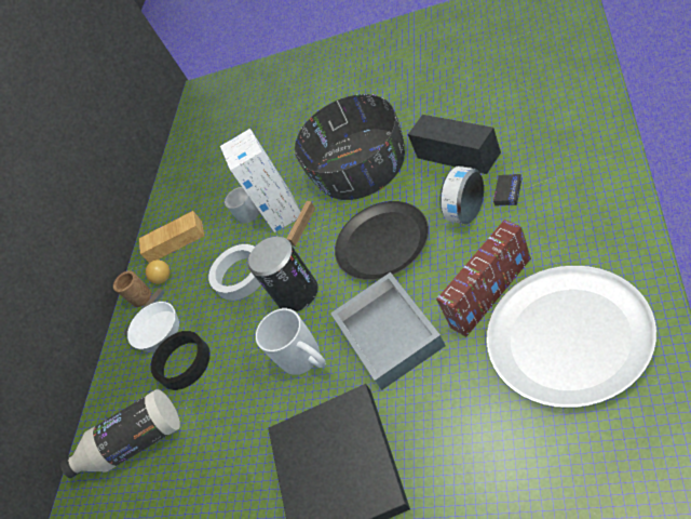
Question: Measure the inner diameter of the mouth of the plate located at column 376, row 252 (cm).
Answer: roughly 15.6 cm

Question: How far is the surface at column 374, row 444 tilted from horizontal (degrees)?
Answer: roughly 0 deg

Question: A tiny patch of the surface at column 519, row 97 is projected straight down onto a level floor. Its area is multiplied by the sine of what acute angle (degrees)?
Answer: roughly 90 deg

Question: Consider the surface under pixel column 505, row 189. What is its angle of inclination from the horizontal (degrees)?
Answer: roughly 0 deg

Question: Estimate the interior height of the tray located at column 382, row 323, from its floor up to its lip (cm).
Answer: roughly 2.3 cm

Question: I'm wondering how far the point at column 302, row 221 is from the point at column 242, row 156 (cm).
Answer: roughly 15.9 cm

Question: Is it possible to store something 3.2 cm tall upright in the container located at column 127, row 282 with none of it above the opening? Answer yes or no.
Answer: yes

